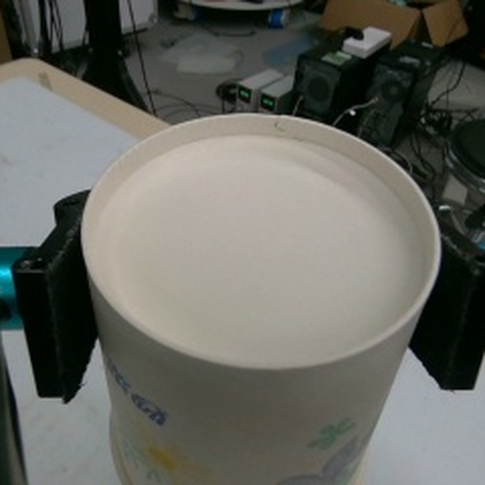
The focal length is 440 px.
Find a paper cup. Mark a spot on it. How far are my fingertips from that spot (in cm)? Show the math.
Where the fingertips would meet: pixel (240, 267), depth: about 11.2 cm
Paper cup: pixel (261, 229), depth: about 8.6 cm
Forward = object depth - fingertip depth = 8.6 - 11.2 = -2.6 cm
Right of the fingertips: about 0.2 cm
Down from the fingertips: about -0.9 cm
Total distance = sqrt(forward^2 + right^2 + down^2) = sqrt((-2.6)^2 + 0.2^2 + (-0.9)^2) = 2.8 cm
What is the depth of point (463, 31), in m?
2.277
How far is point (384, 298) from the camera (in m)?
0.075
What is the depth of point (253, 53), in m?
2.409
